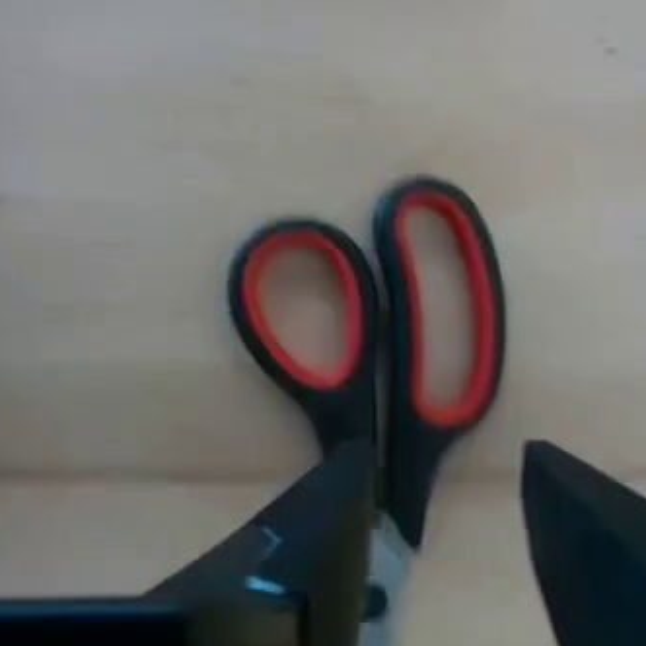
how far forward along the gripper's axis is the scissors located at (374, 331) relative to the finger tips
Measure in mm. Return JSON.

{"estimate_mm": 65}

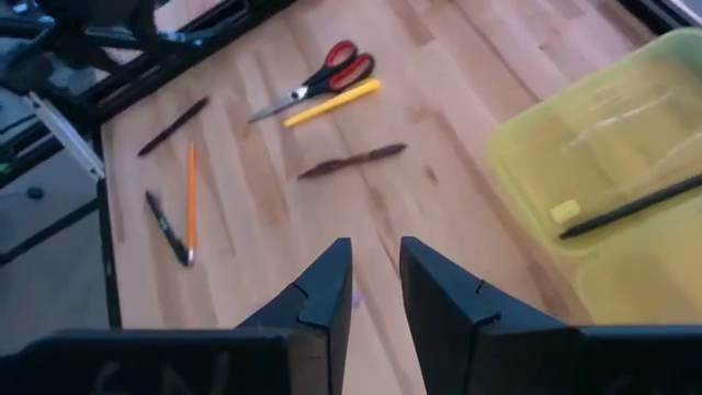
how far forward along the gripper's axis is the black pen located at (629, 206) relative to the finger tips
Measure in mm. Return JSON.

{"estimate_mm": 209}

